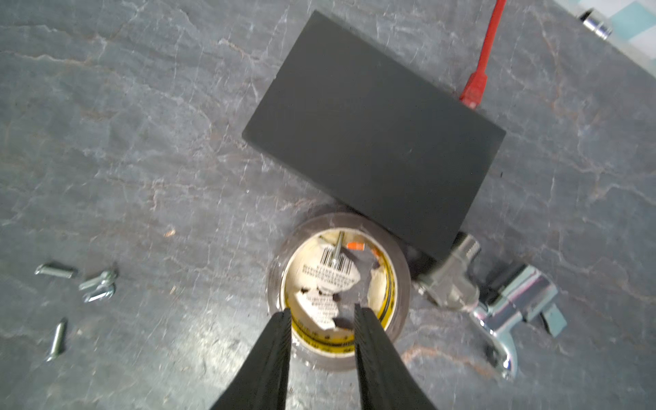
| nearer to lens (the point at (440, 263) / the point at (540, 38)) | The point at (440, 263) |
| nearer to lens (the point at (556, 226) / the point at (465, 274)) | The point at (465, 274) |
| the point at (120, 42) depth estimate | 179 mm |
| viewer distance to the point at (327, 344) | 161 mm |
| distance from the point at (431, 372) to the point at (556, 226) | 152 mm |
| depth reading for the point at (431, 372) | 177 mm |
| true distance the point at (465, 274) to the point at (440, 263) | 17 mm |
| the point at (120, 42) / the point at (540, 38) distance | 352 mm |
